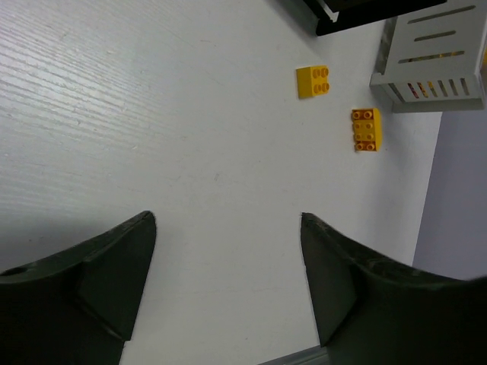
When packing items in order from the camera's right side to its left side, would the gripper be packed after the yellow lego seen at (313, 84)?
Yes
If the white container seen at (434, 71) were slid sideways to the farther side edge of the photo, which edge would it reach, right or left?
Left
